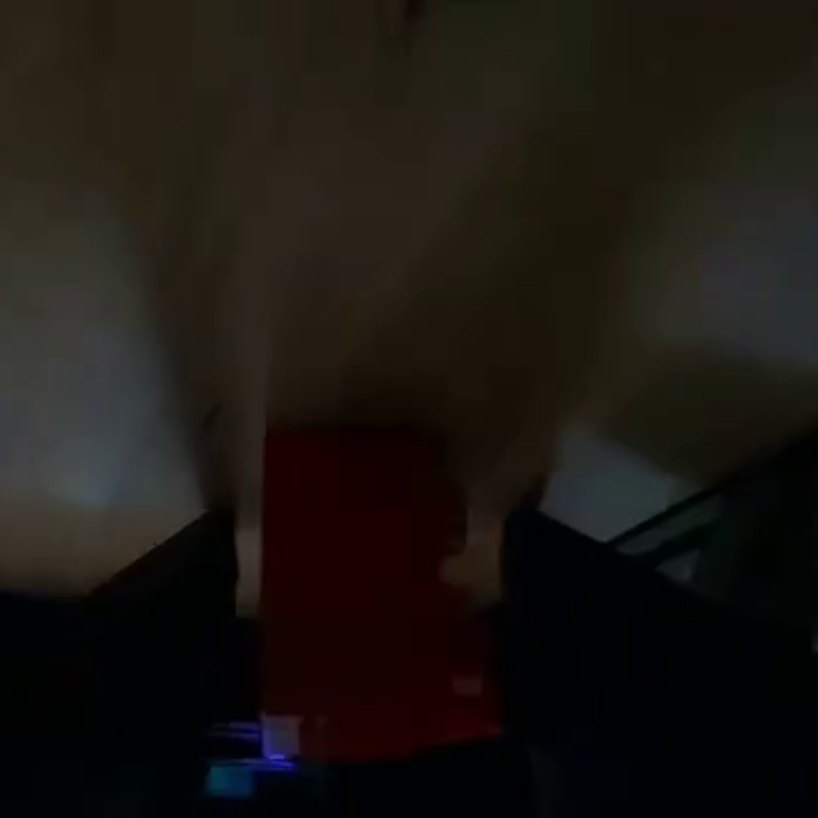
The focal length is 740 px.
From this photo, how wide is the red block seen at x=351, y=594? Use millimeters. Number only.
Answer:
22
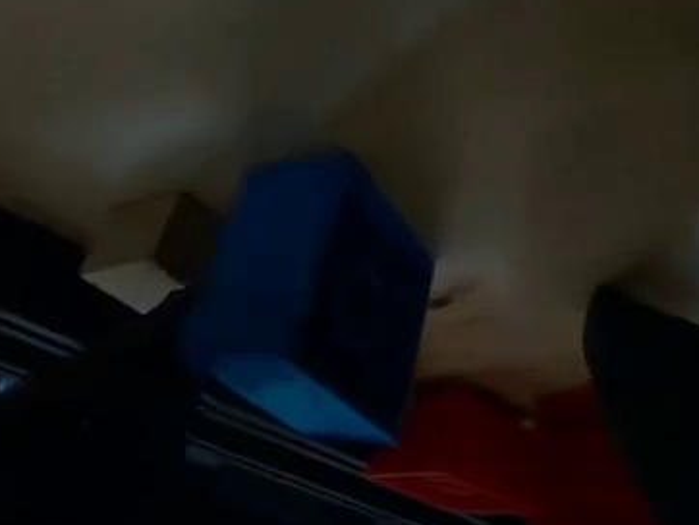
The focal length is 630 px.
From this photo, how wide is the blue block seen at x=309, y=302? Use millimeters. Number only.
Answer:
34
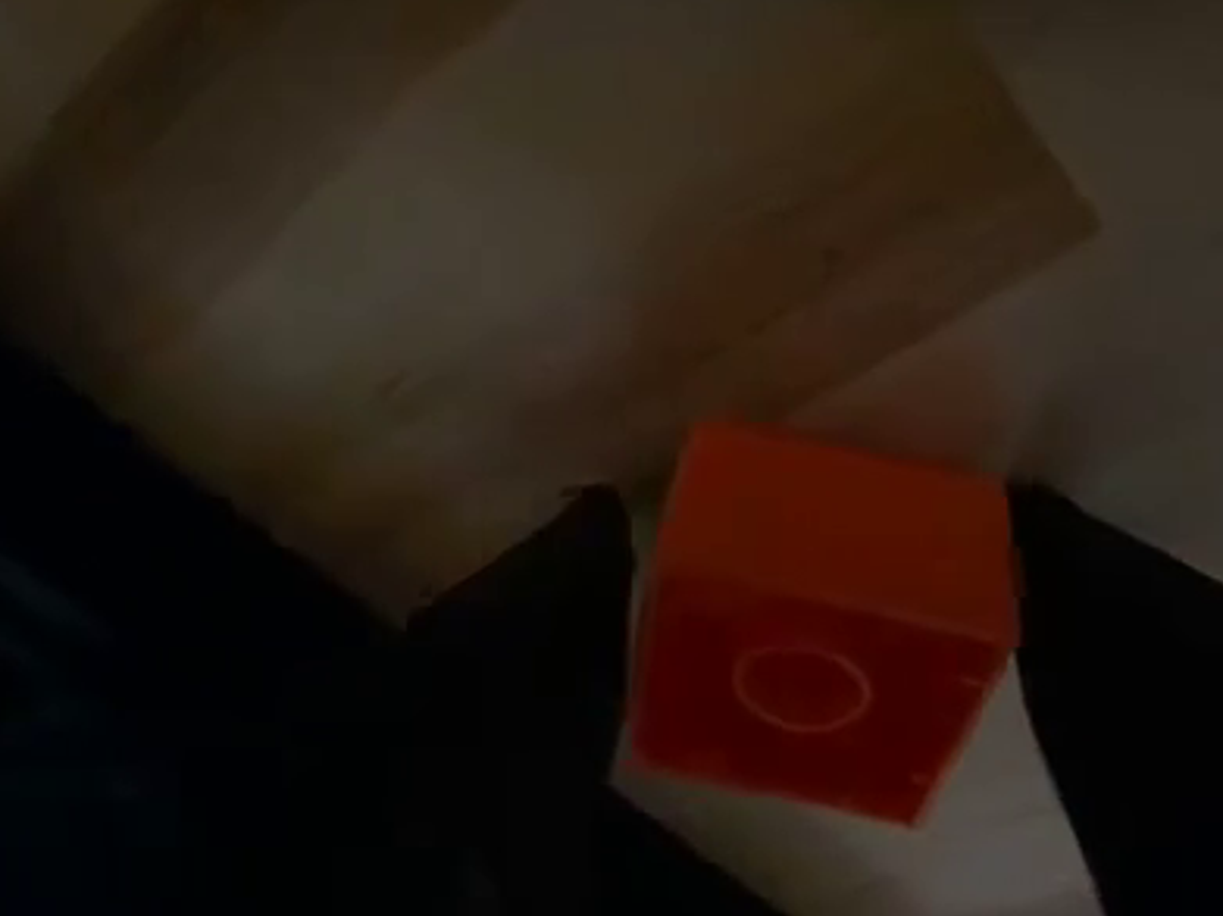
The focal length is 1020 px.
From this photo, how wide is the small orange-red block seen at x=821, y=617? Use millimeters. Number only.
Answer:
32
